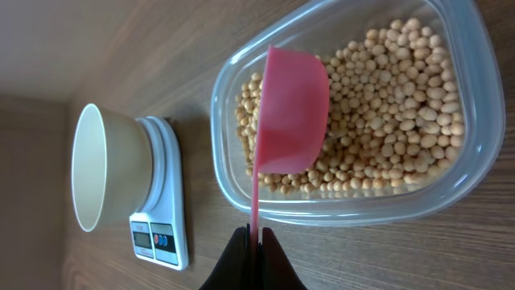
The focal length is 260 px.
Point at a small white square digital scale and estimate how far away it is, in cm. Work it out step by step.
Pixel: (158, 229)
Edges: (149, 117), (160, 264)
Span in pixels = sqrt((160 - 149)^2 + (264 - 117)^2) = 147 px
Actual span ≈ 21.3 cm
Distance = focal length * actual span / span in pixels = 260 * 21.3 / 147 = 37.7 cm
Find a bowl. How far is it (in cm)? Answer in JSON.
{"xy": [327, 23], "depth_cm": 14.8}
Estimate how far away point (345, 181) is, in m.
0.152
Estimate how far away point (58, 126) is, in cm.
97.7
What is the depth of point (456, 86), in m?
0.124
